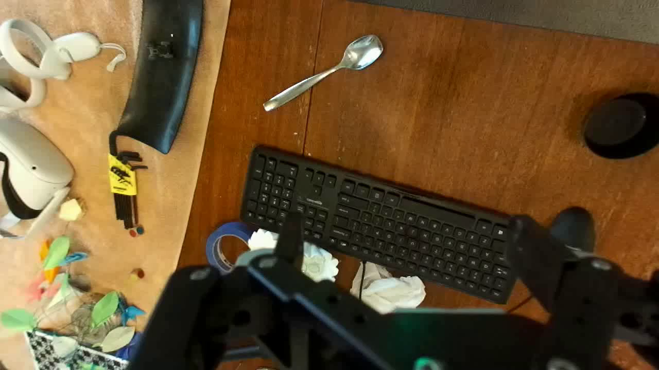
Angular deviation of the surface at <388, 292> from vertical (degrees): 89
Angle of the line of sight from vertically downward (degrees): 22
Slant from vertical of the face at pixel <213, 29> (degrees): 90
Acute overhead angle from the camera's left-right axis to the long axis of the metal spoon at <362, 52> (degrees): 32
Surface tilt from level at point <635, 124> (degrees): 5
